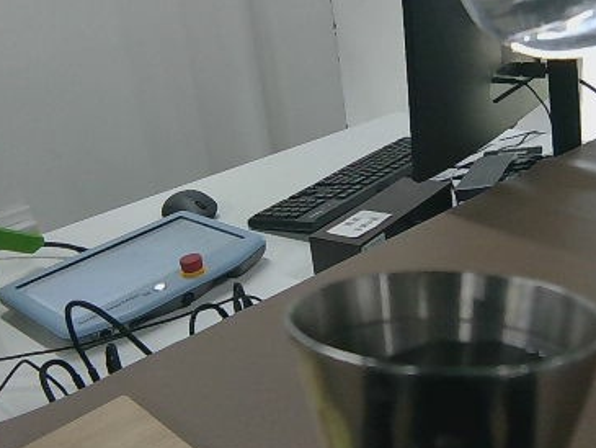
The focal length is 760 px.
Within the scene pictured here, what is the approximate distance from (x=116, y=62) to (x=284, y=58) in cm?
59.8

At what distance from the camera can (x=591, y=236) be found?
763 mm

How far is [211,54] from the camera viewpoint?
2.73 m

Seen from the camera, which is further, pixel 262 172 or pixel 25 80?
pixel 25 80

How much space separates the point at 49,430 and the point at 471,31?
0.65 m

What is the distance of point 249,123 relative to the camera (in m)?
2.66

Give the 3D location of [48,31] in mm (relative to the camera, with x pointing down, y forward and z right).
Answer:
(-620, 2498, -802)

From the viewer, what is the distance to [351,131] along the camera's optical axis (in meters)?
1.63

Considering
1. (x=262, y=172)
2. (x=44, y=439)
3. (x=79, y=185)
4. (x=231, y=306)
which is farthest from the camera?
(x=79, y=185)

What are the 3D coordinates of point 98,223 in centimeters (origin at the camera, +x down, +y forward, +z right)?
(-0.3, 131.1, -33.1)

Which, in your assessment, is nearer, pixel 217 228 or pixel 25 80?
pixel 217 228

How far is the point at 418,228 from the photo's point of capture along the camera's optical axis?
33.35 inches

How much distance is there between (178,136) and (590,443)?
2505mm

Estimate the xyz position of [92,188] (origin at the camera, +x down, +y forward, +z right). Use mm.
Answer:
(-124, 2702, -707)

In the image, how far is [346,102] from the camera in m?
2.41

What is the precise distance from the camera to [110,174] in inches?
107.55

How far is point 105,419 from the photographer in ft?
1.87

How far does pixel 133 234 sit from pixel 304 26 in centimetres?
141.3

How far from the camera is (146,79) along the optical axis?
8.981 feet

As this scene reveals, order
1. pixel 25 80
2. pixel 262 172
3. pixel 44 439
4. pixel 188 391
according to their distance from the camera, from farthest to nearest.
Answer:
1. pixel 25 80
2. pixel 262 172
3. pixel 188 391
4. pixel 44 439

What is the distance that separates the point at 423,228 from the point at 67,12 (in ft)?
6.63

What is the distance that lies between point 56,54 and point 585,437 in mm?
2363

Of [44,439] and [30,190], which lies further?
[30,190]
